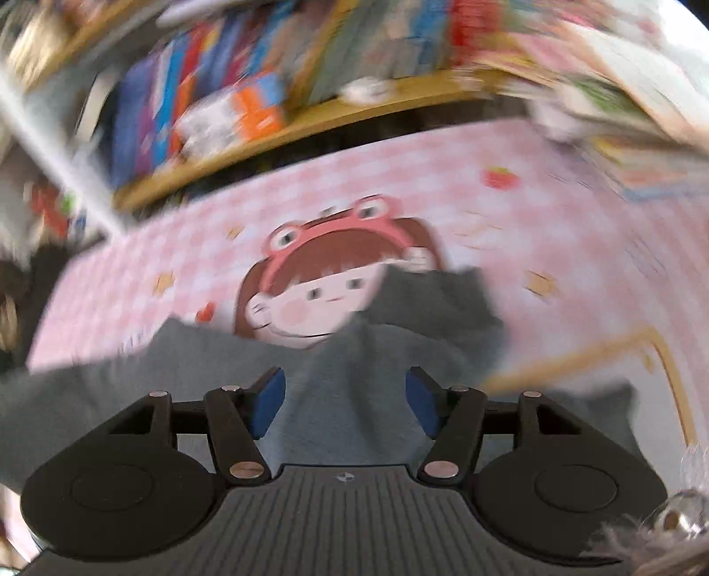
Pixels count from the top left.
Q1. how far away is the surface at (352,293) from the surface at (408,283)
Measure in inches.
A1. Looks like 1.9 in.

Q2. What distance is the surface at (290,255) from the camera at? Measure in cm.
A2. Around 33.2 cm.

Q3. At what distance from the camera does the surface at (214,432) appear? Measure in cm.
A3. Roughly 6.9 cm.

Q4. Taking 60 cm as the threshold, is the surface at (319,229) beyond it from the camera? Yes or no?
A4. No

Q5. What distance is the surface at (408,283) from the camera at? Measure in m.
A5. Maybe 0.273 m.

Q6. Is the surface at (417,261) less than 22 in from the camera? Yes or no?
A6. Yes

